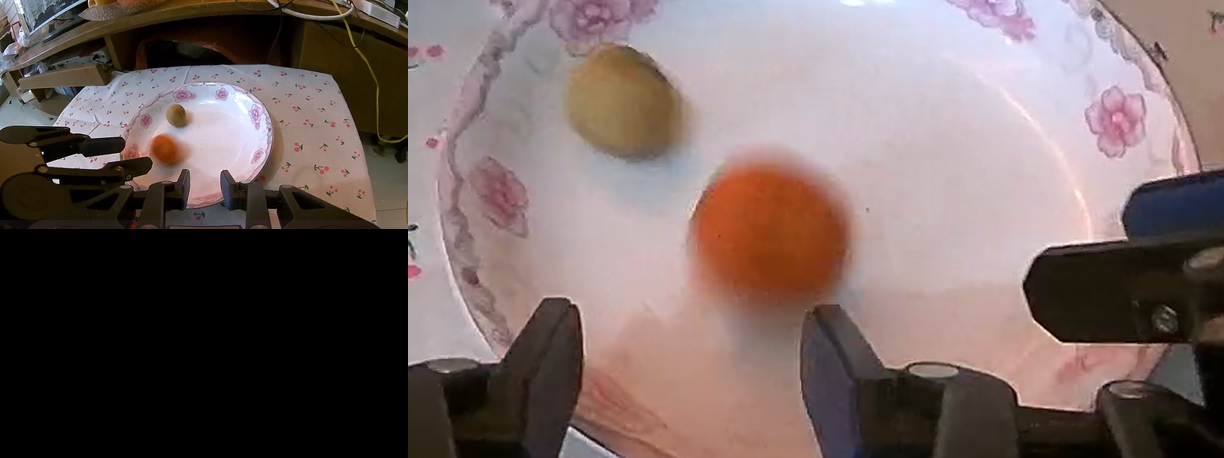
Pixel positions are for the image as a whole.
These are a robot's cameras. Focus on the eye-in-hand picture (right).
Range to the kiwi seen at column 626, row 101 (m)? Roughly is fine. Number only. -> 0.23
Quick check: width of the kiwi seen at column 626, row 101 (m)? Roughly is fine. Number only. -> 0.03
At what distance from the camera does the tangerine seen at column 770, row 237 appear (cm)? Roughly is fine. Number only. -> 20
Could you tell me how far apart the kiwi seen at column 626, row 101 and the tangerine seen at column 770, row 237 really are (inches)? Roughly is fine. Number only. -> 2
